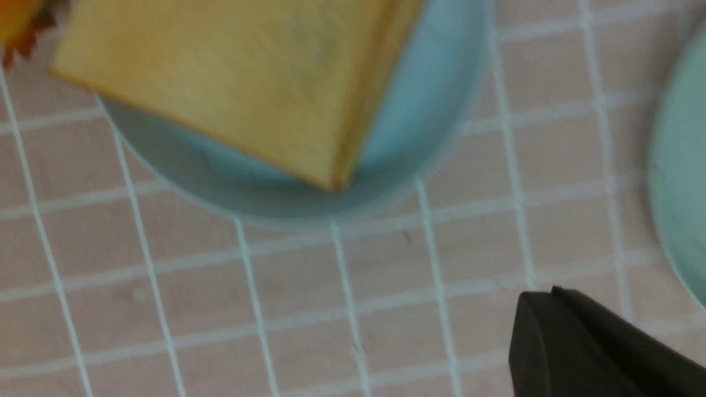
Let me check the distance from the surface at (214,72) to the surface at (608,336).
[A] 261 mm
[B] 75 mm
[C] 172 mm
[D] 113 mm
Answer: C
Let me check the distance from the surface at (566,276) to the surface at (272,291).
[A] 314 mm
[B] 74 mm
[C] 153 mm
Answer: C
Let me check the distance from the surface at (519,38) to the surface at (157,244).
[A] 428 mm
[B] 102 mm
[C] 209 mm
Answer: C
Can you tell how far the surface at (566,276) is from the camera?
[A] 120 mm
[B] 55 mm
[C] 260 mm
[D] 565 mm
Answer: C
